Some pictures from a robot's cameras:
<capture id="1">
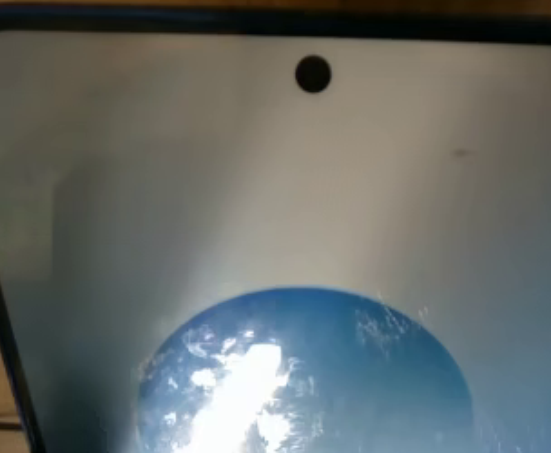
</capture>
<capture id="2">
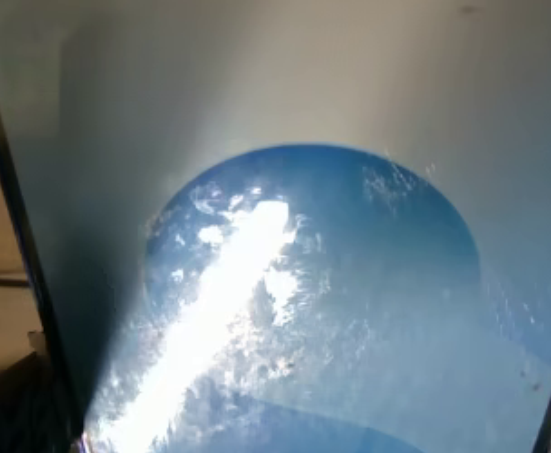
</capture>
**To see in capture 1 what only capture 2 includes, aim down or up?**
down

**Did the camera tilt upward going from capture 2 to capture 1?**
yes

